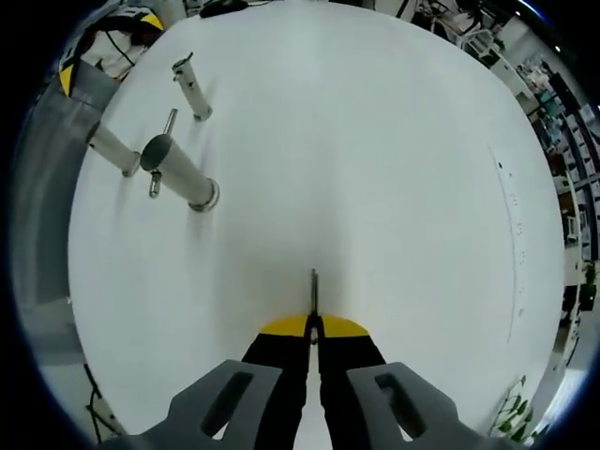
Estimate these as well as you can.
Input: What's the length of the vector from the point at x=441, y=281 to the point at x=341, y=310 (inches)?
Output: 3.5
Input: Quick check: how far is the point at x=449, y=248 from the point at x=180, y=214 (inches)?
Output: 8.7
Input: Please report the distance between the lens and the point at x=180, y=214. Give it in inches.
Output: 4.9
Input: Estimate the camera's range to the point at x=341, y=310. Give it in inches.
Output: 4.9
Input: Distance between the point at x=203, y=281 and the point at x=392, y=360 please
Give it in inches.
Output: 6.0
